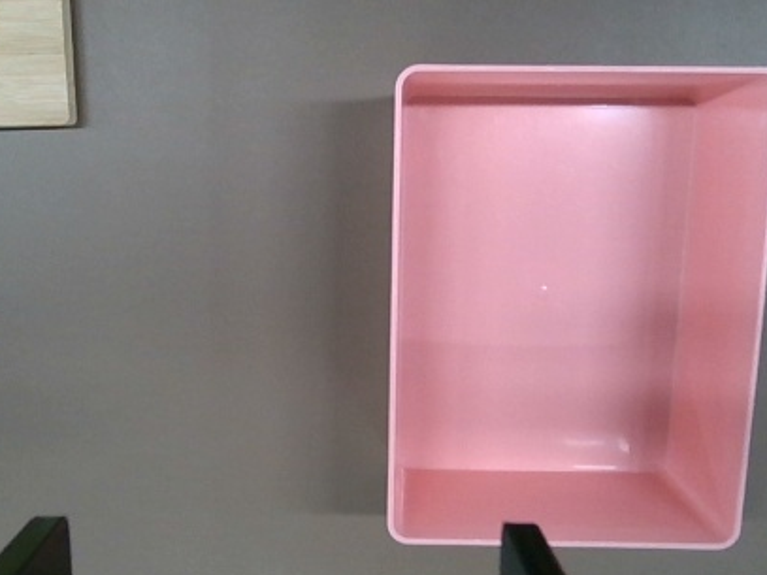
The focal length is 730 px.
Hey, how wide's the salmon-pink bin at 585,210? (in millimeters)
~259 millimeters

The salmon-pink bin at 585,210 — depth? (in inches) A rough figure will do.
~22 inches

